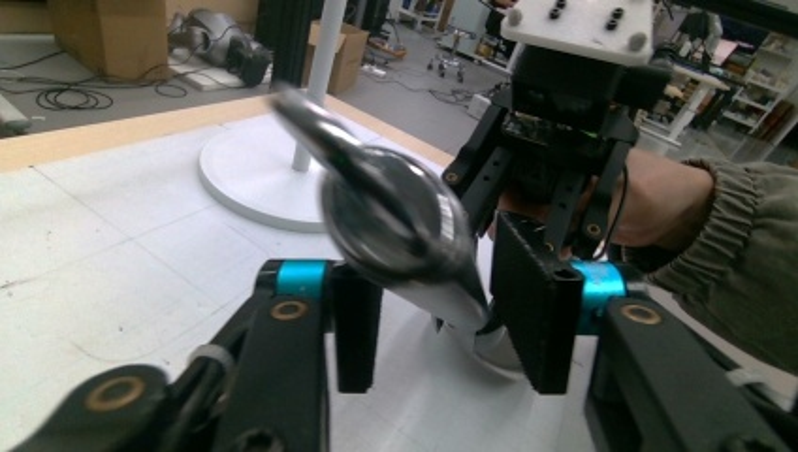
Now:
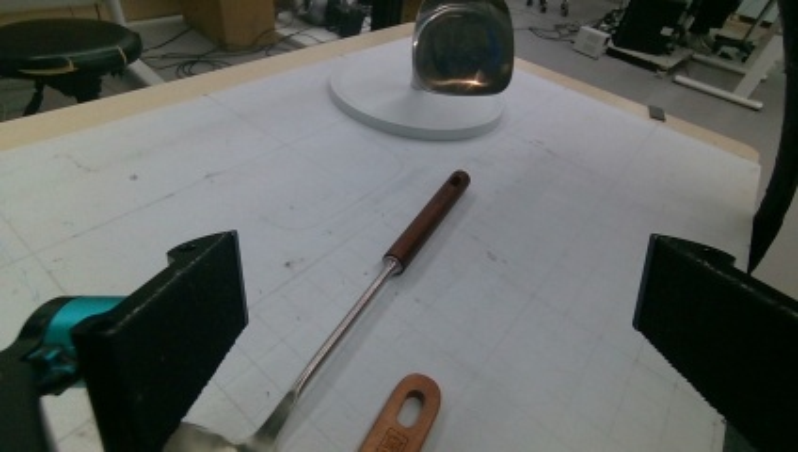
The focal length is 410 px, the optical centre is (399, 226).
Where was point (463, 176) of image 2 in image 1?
hidden
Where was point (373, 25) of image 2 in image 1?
[274, 75]
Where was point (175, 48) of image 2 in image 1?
[40, 71]
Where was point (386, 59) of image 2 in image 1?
[270, 133]
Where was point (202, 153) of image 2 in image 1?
[5, 251]
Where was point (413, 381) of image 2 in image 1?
out of view
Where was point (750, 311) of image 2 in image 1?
on the gripper
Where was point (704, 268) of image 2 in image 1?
on the gripper
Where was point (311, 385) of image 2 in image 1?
out of view
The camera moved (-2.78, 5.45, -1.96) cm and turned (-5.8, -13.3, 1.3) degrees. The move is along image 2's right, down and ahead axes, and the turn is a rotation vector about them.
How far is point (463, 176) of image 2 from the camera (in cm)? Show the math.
In image 1: hidden, so can't triangulate
Estimated depth ≈ 34.6 cm
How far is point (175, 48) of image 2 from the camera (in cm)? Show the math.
In image 1: (40, 71)
Lens distortion: small
With the camera's turn undone = (40, 71) rotated by (5.8, 13.3, -1.3) degrees = (169, 56)
Parallax in y = 56 − 48 = 8 px, too small to triangulate
Estimated depth ≈ 202.0 cm
